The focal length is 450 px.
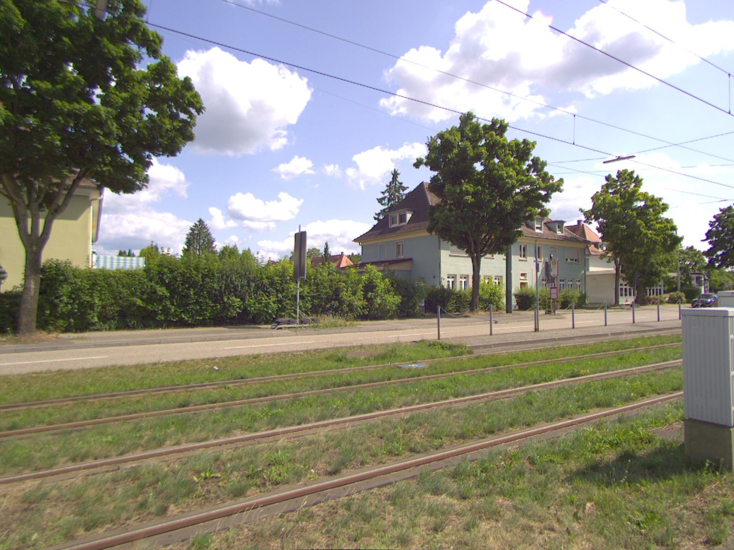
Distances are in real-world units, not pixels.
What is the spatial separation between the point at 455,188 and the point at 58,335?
22.2 m

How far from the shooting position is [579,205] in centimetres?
4387

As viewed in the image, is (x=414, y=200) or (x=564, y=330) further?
(x=414, y=200)

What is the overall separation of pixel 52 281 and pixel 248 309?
7739 mm

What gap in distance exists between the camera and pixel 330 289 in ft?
75.2

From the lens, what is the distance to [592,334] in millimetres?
13798

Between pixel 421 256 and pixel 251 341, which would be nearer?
pixel 251 341

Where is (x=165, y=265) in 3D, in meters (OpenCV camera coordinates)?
(-8.46, -0.38, 18.67)

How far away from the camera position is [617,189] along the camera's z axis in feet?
144

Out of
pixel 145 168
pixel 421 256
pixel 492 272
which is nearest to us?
pixel 145 168

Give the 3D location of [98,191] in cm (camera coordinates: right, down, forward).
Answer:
(-1496, -445, 2464)

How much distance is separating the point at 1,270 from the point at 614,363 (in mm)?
24043

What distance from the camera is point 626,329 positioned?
15.8 meters

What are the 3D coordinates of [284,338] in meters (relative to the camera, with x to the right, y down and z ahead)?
(-2.37, 1.75, 12.89)

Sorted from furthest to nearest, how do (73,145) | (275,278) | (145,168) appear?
(275,278)
(145,168)
(73,145)

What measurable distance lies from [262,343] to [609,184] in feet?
142

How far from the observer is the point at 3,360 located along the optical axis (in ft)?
28.6

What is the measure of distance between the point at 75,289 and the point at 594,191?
4161 centimetres

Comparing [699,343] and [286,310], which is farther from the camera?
[286,310]

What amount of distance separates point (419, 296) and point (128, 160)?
57.4 feet

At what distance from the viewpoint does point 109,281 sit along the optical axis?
1753 cm

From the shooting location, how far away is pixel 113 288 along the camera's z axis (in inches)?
692

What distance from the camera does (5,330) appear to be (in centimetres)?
1343
